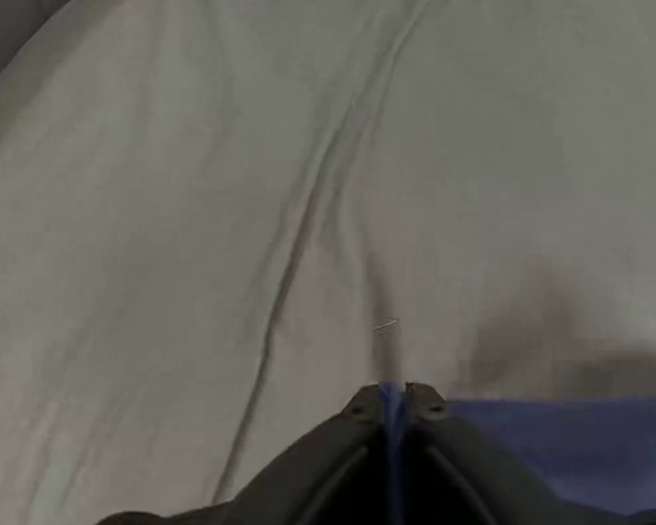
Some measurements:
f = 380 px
The range from the camera to pixel (655,112) is 21.1 cm.
The extra depth of pixel (87,79) over pixel (226,255) is 10.1 cm.
From where the picture was taken, pixel (333,455) is about 7.5 cm away.
In this image, the depth of pixel (180,370) is roughly 17.7 cm.
The estimated depth of pixel (101,404) from the camera is 17.4 cm.
From the lens, pixel (524,126) is about 21.4 cm away.
